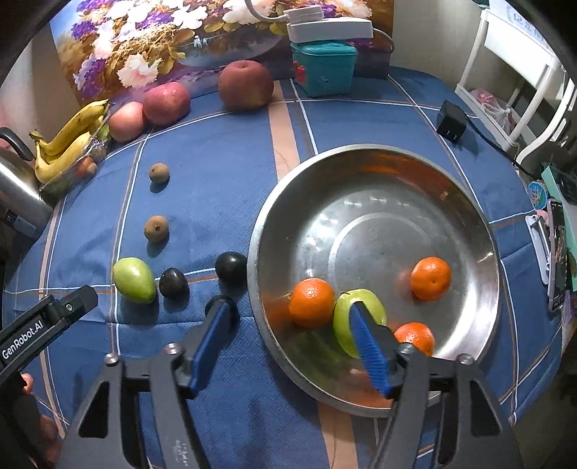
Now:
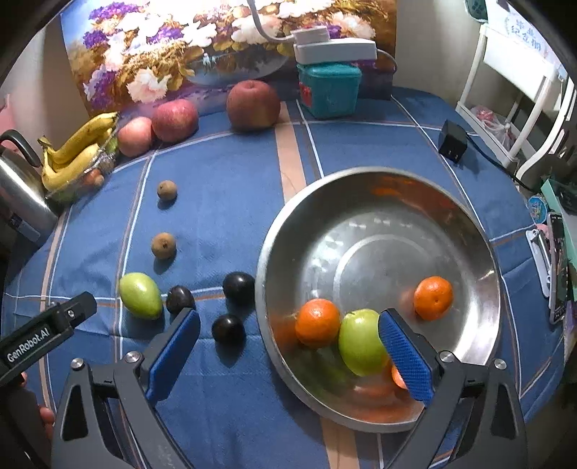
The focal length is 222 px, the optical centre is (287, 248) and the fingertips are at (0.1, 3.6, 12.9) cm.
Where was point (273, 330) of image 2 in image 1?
[266, 311]
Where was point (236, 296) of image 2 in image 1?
[229, 277]
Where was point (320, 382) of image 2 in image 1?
[315, 364]
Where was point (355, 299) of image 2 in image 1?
[350, 279]
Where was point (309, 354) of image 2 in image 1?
[304, 335]
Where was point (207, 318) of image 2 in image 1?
[201, 300]
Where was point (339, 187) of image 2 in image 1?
[333, 165]
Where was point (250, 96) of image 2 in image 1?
[242, 76]
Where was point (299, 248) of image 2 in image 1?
[292, 226]
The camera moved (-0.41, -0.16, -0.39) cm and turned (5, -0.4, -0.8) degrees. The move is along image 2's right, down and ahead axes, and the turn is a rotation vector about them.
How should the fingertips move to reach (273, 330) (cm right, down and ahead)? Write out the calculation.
In image 1: (266, 311)
Lens distortion: small
Without the rotation = (266, 311) rotated by (-5, 0.4, 0.8) degrees = (266, 332)
Parallax in x = 266 - 273 = -7 px, too small to triangulate
Estimated depth ~ 14.5 cm
Right of the camera ~ -1.0 cm
Down from the camera ~ 5.7 cm
From the fingertips = (right, down, depth) - fingertips = (-1.0, 5.7, 14.5) - (0.1, 3.6, 12.9) = (-1.1, 2.1, 1.6) cm
Is that point where the fingertips would close? no
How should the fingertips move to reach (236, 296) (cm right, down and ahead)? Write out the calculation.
In image 1: (229, 277)
Lens distortion: small
Without the rotation = (229, 277) rotated by (-5, 0.4, 0.8) degrees = (229, 296)
Parallax in x = 229 - 236 = -7 px, too small to triangulate
Estimated depth ~ 17.0 cm
Right of the camera ~ -4.1 cm
Down from the camera ~ 3.8 cm
From the fingertips = (right, down, depth) - fingertips = (-4.1, 3.8, 17.0) - (0.1, 3.6, 12.9) = (-4.2, 0.2, 4.1) cm
Is that point where the fingertips would close? no
